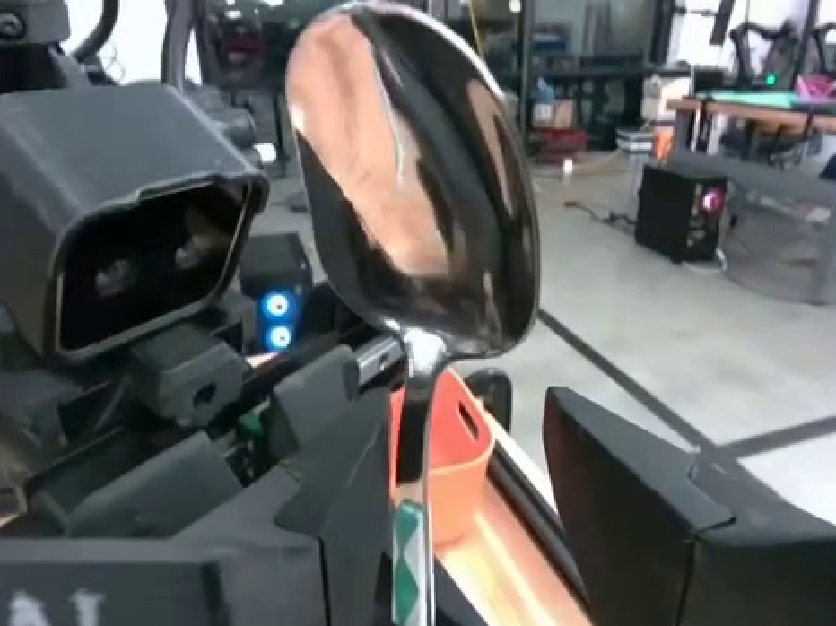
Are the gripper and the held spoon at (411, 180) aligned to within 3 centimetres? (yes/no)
No.

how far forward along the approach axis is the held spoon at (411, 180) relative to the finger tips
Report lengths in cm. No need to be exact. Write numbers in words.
Four centimetres.

